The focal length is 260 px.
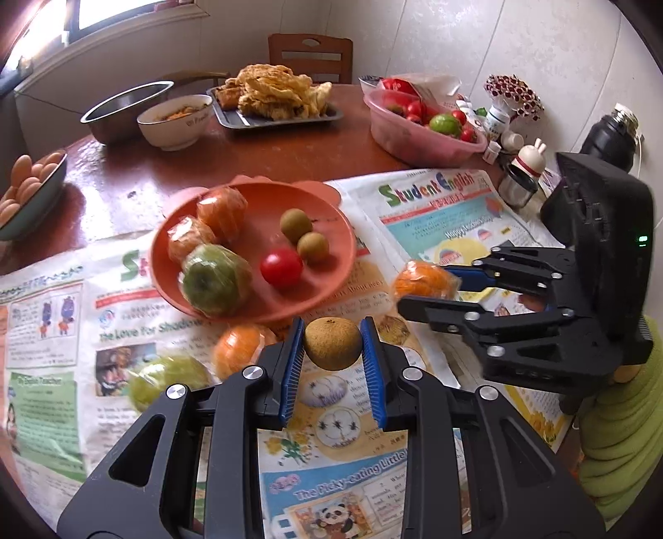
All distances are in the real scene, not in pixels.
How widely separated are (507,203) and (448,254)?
0.725 feet

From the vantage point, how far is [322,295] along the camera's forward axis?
0.159 meters

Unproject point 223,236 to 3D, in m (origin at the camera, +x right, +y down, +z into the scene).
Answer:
(-0.083, -0.023, 0.183)

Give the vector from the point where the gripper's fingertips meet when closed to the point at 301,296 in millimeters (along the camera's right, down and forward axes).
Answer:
(-21, -13, 50)

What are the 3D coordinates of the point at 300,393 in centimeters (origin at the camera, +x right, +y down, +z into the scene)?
(-1.9, 7.9, 14.3)

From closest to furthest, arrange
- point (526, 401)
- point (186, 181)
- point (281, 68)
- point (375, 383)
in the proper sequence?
point (375, 383) → point (526, 401) → point (186, 181) → point (281, 68)

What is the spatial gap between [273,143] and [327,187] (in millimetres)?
152

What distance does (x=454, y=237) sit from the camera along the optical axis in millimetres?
260

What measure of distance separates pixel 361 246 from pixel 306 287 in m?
0.067

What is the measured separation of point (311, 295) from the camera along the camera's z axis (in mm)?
180

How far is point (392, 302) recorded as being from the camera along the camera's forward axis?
0.642ft

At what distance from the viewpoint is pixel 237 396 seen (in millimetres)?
66

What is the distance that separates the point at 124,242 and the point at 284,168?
0.196m

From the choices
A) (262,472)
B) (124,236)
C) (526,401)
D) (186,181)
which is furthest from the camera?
(186,181)

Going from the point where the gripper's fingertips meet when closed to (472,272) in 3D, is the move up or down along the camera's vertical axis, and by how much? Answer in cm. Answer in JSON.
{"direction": "up", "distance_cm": 3.0}

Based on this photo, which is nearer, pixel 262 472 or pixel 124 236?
pixel 262 472

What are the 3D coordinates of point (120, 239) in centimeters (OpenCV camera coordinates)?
(-19.6, -2.5, 17.7)

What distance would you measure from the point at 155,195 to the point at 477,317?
31.3 centimetres

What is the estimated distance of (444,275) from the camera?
151 millimetres

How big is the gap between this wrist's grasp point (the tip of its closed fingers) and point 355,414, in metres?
0.061

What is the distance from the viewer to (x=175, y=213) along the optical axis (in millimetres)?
179

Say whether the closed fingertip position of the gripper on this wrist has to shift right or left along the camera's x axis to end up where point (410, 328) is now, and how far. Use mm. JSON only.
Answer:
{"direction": "right", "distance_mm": 60}

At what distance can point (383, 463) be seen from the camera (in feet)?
0.400

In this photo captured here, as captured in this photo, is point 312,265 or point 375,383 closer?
point 375,383

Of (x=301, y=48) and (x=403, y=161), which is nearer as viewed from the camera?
(x=403, y=161)

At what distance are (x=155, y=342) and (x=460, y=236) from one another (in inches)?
12.07

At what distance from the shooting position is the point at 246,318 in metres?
0.142
